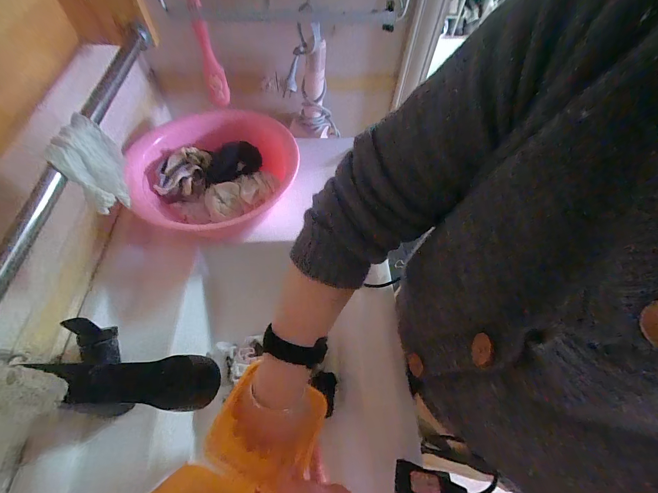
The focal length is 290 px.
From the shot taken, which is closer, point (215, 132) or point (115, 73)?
point (115, 73)

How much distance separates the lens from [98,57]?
421 mm

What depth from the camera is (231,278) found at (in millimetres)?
547

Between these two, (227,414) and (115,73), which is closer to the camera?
(227,414)

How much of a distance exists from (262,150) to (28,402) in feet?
1.586

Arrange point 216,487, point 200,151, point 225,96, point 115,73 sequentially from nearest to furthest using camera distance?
point 216,487, point 115,73, point 200,151, point 225,96

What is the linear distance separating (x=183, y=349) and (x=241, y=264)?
0.564 ft

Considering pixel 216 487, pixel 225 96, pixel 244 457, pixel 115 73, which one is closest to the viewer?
pixel 216 487

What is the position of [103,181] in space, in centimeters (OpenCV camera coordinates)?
(-23.9, -6.9, 31.2)

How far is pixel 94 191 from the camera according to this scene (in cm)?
29.6

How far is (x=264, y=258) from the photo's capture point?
55.5 centimetres

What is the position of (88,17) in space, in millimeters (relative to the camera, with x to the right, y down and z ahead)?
(-313, -298, 382)

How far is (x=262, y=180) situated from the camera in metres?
0.525

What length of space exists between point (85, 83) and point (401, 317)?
0.519 m

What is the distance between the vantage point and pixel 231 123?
549 mm

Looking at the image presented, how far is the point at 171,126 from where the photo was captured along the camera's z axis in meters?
0.566

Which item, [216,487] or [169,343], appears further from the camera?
[169,343]

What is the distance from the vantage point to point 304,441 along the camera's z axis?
1.242 ft

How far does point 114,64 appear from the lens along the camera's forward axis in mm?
433

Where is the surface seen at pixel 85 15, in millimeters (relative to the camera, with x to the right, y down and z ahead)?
(-314, -299, 380)

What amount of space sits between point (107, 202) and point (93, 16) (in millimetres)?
269

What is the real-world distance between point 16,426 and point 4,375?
0.039 metres

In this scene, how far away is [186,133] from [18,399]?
1.640ft
